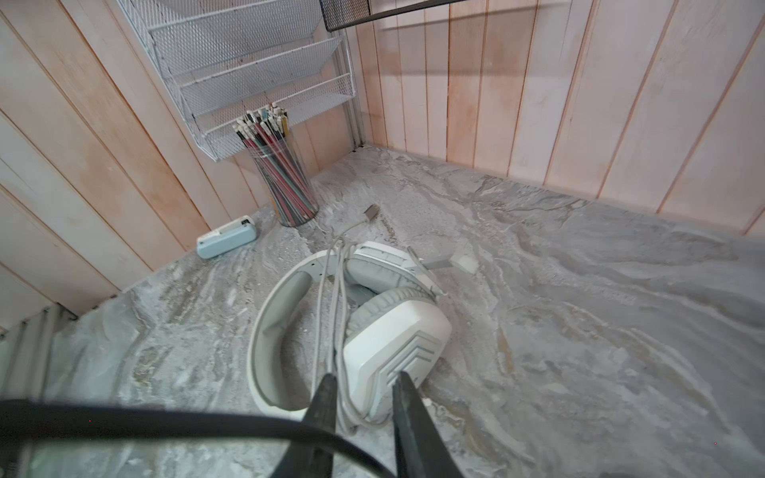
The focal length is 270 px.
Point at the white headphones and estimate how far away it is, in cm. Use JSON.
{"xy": [394, 337], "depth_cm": 19.6}
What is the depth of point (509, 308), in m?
0.299
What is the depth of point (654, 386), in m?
0.223
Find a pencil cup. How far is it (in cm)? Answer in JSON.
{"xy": [296, 206], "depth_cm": 49.2}
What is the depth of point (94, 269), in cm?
51.3
